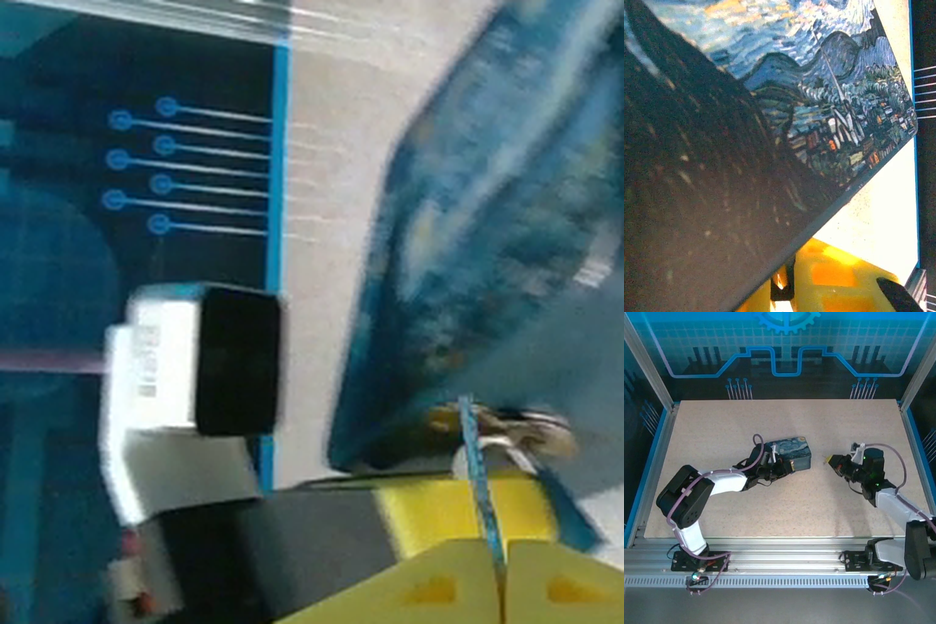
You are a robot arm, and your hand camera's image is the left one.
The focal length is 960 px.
From where the picture was taken, the surface at column 167, row 389 is about 26.5 centimeters away.
In camera coordinates, the surface at column 413, row 256 has a depth of 27.7 centimeters.
In this photo, of the surface at column 103, row 242 and the tiny pale metal padlock @ column 534, row 435, the one closer to the camera is the tiny pale metal padlock @ column 534, row 435.
From the tiny pale metal padlock @ column 534, row 435 to the surface at column 203, row 371 it is 9.0 centimeters.
Seen from the camera, the surface at column 293, row 50 lies at a depth of 83.4 centimeters.
Looking through the camera, the surface at column 203, row 371 is about 26.5 centimeters away.
From the viewpoint of this photo, the surface at column 252, row 122 is 92.1 centimeters away.
